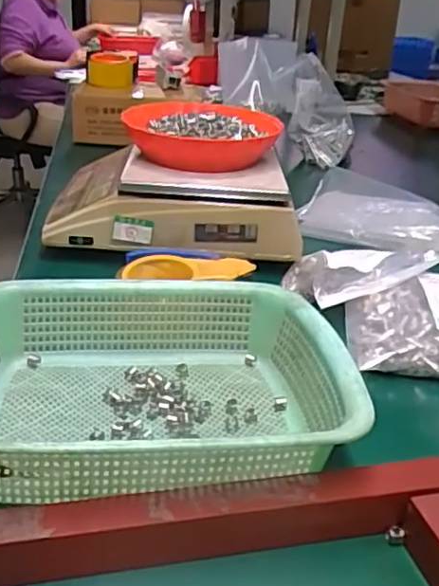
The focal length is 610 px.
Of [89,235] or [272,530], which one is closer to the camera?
[272,530]

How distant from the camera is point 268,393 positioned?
543 mm

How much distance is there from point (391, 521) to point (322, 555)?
53mm

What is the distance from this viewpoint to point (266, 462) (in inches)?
15.94

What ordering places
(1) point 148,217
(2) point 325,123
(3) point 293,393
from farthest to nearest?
(2) point 325,123 → (1) point 148,217 → (3) point 293,393

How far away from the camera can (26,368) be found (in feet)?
1.746

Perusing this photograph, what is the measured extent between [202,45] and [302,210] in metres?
1.457

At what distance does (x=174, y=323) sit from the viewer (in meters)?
0.569

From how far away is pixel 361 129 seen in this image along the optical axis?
1.607 meters

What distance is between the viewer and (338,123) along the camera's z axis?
1292mm

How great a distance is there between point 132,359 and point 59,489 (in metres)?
0.188

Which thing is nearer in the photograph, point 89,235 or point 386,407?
point 386,407

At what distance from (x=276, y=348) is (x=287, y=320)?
0.031 m

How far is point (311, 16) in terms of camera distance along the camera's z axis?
2.378m

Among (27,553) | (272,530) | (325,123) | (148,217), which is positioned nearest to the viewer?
(27,553)

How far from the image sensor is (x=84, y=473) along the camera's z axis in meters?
0.382

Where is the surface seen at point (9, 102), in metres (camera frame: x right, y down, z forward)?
(-0.836, -0.759, 2.361)

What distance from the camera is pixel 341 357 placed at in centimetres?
47.4

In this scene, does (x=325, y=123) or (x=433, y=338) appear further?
(x=325, y=123)

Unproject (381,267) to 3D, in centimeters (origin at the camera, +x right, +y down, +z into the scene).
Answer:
(17.8, -2.8, 68.3)

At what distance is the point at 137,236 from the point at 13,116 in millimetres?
1900

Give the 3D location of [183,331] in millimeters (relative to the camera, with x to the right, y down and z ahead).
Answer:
(-34, 36, 576)

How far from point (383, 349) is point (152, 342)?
0.223 metres
